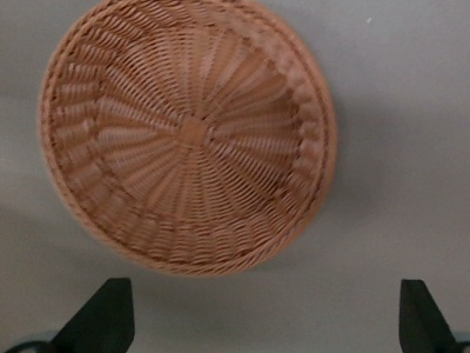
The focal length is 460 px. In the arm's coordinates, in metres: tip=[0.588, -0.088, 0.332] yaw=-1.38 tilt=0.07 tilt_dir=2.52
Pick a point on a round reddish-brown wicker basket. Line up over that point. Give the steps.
Round reddish-brown wicker basket: at (189, 131)
Spot straight below the gripper: (305, 127)
Offset right in the image ≈ -0.122 m
Offset up in the image ≈ -0.006 m
Image right, in the arm's axes = (cos(yaw), sin(yaw)) = (cos(-1.38), sin(-1.38)) = (0.190, -0.982)
Image up, in the arm's axes = (-sin(yaw), cos(yaw)) = (0.982, 0.190)
Move = offset right × image right + offset up × image up = -0.122 × (0.190, -0.982) + (-0.006) × (0.982, 0.190) = (-0.029, 0.119) m
New position = tip + move = (0.588, -0.088) + (-0.029, 0.119) = (0.559, 0.031) m
Length of the move = √((-0.029)² + 0.119²) = 0.122 m
Lined up already (within 0.02 m)? 0.122 ≥ 0.02, so no
